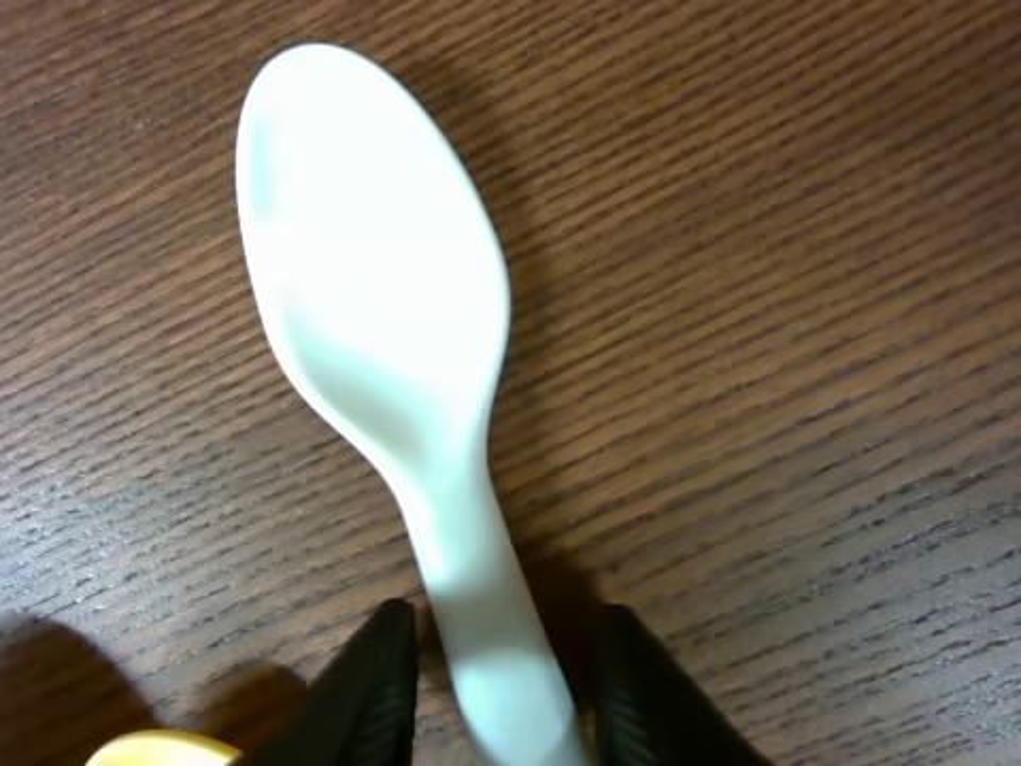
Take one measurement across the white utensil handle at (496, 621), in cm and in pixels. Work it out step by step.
Real span ≈ 1.3 cm
Edges: (443, 641), (533, 608)
Span in pixels = √((533 − 443)² + (641 − 608)²) = 96 px
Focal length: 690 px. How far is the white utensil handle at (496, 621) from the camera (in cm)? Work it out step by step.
Depth = focal length × real span ÷ span in pixels = 690 × 1.3 ÷ 96 = 9.3 cm
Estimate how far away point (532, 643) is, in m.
0.095
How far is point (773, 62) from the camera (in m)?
0.099
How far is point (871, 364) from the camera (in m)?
0.098
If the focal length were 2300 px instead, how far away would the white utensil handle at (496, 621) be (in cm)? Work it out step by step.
Depth = focal length × real span ÷ span in pixels = 2300 × 1.3 ÷ 96 = 31.1 cm
